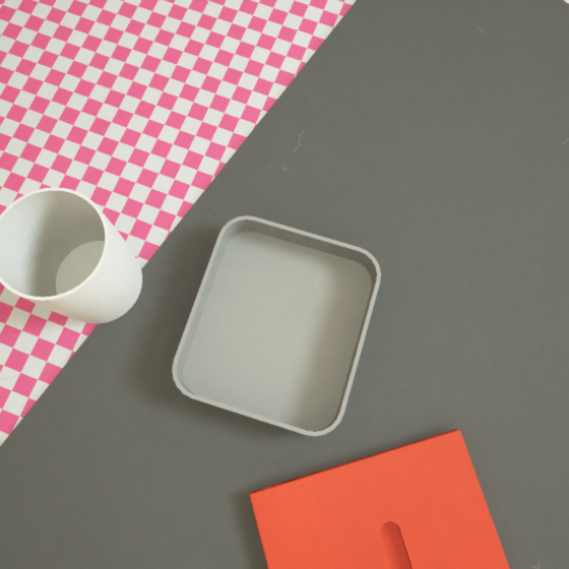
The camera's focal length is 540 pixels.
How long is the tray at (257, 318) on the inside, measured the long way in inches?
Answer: about 4 in
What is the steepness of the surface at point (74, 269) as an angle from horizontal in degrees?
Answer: about 0 deg
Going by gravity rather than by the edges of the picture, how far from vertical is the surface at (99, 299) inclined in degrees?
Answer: about 1 deg
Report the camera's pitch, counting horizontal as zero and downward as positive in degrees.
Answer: about 76 deg
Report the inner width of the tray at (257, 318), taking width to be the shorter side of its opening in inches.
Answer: about 4 in
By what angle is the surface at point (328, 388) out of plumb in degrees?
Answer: about 90 deg
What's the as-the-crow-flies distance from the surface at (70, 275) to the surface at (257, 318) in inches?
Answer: about 5 in
